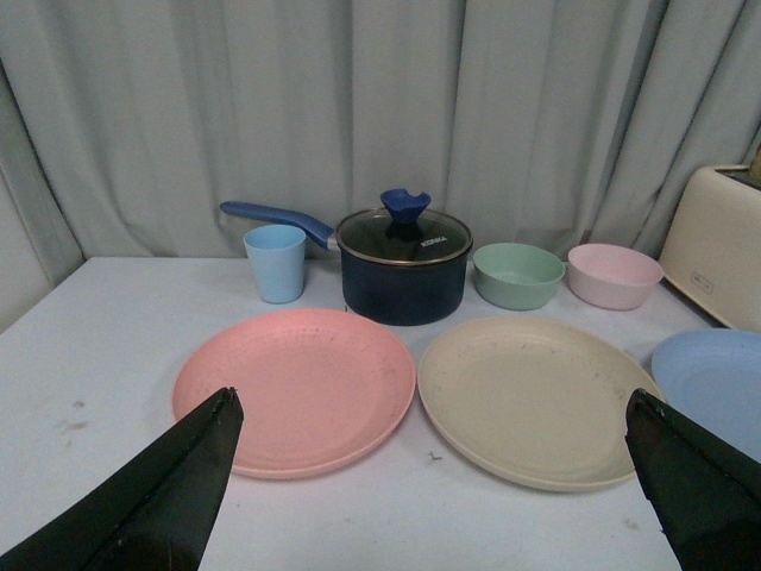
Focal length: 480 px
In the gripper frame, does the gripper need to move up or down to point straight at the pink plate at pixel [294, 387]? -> down
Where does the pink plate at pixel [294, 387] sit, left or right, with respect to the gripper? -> left
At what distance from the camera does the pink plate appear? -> 47.6 cm
